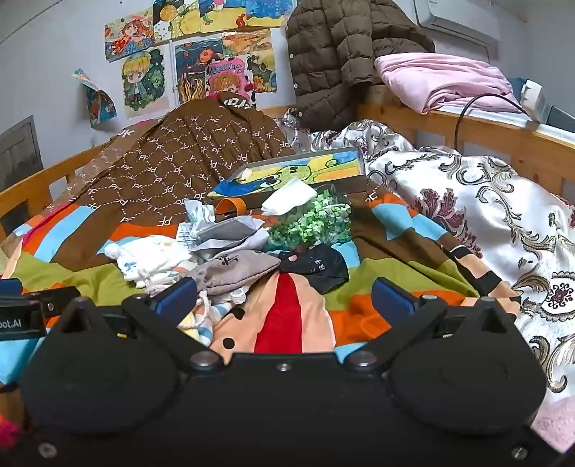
[request] How far back from the lens is pixel <175, 44>?
[reply] Pixel <175, 44> sits about 1066 mm away.
[request] what is distance between pixel <263, 233> and pixel <137, 65>
[reply] approx 1353 mm
[request] Compared with pixel <428, 245>, is pixel <137, 57> farther from the camera?
[reply] Yep.
[request] What is the distance between pixel <175, 44> and pixel <86, 121>, measured point to point?
[reply] Around 655 mm, point to point.
[request] How far away from the viewer does pixel <157, 38> sit?
[reply] Looks like 1020 mm.
[request] If I'm looking through this camera, how far away is pixel <86, 121>?
[reply] Estimated at 1063 mm.
[request] please estimate depth for pixel <137, 65>
[reply] Estimated at 1045 mm.
[request] Straight-line distance, pixel <137, 57> to pixel <157, 38>?
[reply] 150 mm or so.
